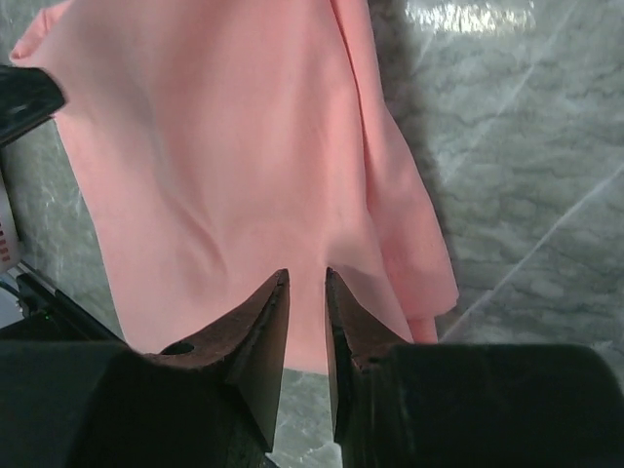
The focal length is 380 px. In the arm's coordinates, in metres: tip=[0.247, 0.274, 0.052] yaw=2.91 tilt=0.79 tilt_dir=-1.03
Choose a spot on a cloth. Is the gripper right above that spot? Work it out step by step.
Cloth: pixel (237, 148)
Going straight down, the gripper lands at: (328, 266)
Offset right in the image ≈ -0.050 m
Offset up in the image ≈ 0.045 m
Image right, in the arm's axes = (cos(yaw), sin(yaw)) = (cos(2.91), sin(2.91)) = (-0.973, 0.230)
Image up, in the arm's axes = (-sin(yaw), cos(yaw)) = (-0.230, -0.973)
Move = offset right × image right + offset up × image up = -0.050 × (-0.973, 0.230) + 0.045 × (-0.230, -0.973) = (0.038, -0.055) m
New position = tip + move = (0.247, 0.274) + (0.038, -0.055) = (0.285, 0.219) m
Distance to move = √(0.038² + (-0.055)²) = 0.067 m
Lined up (within 0.02 m)? 0.067 ≥ 0.02, so no
